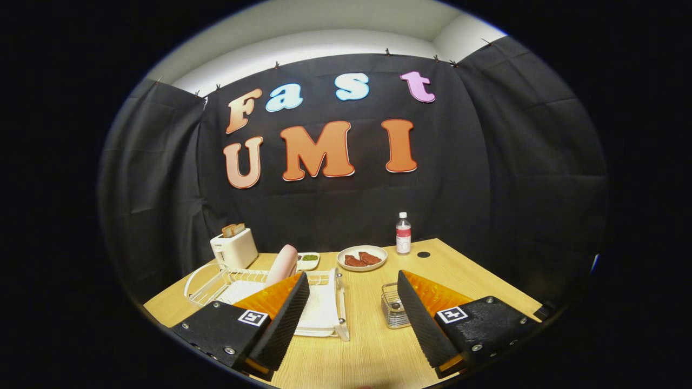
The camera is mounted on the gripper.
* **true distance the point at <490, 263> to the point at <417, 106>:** 43.7 in.
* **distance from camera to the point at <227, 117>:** 31.2 in.
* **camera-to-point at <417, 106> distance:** 30.0 in.
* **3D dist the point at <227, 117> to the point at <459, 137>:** 53.9 in.
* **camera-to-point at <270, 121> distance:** 31.3 in.
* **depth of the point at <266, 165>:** 32.2 in.
